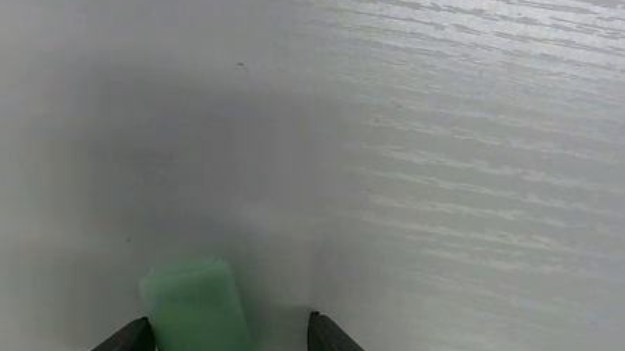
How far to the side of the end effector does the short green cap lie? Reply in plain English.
Just about 0.007m left.

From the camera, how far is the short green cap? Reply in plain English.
Estimated at 0.146m.

